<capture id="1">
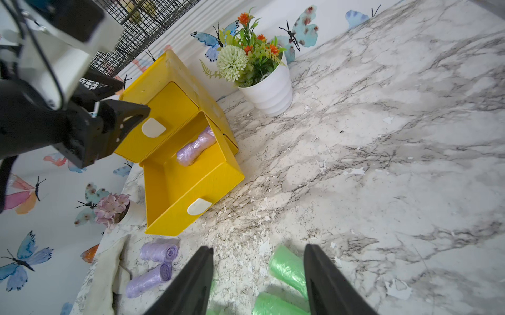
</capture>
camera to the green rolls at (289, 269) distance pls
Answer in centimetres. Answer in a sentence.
It's about 25.7 centimeters away.

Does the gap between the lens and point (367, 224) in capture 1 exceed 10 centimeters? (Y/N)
Y

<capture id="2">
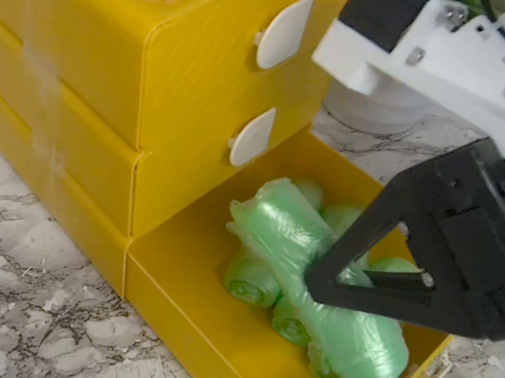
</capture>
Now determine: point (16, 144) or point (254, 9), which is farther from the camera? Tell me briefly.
Point (16, 144), I'd say.

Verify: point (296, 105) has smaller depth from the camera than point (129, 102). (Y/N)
N

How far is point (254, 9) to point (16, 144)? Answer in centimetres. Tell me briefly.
About 22.8 centimeters.

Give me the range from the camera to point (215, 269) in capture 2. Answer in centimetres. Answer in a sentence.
Point (215, 269) in capture 2 sits about 41.9 centimeters away.

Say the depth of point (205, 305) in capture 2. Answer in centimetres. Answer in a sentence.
That's 39.8 centimeters.

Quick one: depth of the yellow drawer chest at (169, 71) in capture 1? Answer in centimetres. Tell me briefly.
34.6 centimeters from the camera.

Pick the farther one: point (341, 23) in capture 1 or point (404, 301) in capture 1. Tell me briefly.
Point (341, 23) in capture 1, by depth.

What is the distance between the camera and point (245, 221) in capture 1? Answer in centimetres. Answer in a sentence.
It's about 36.6 centimeters away.

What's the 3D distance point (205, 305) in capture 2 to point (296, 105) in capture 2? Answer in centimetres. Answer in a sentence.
That's roughly 15.0 centimeters.

